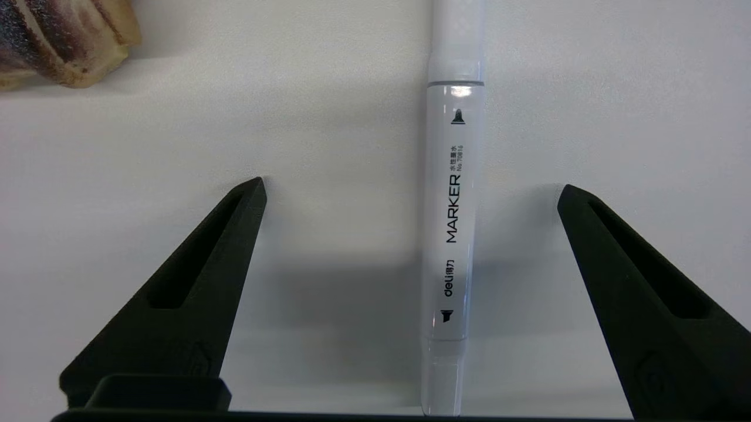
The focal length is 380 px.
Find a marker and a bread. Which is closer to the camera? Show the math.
Marker: pixel (450, 234), depth ~ 11.4 cm
Bread: pixel (61, 43), depth ~ 9.3 cm
Comparison: 9.3 < 11.4
Closer to the camera: bread
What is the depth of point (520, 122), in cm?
11.9
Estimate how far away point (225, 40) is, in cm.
11.5
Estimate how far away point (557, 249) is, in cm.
12.7
